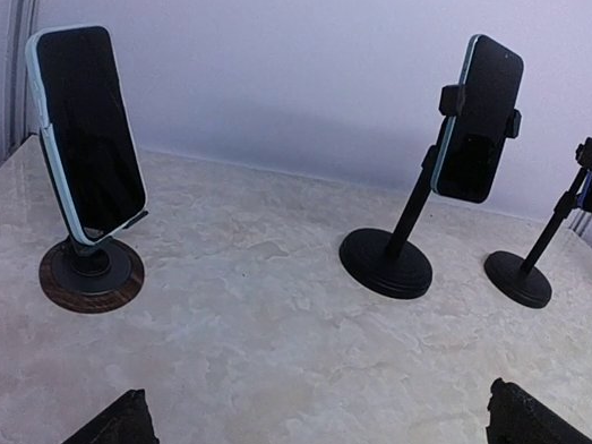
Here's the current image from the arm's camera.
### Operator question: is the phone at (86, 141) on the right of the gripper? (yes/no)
no

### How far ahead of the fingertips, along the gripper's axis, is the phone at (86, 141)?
about 17.1 centimetres

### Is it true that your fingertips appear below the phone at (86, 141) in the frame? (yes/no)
yes

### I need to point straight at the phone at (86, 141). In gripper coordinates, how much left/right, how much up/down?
left: 15.3 centimetres, up: 2.9 centimetres

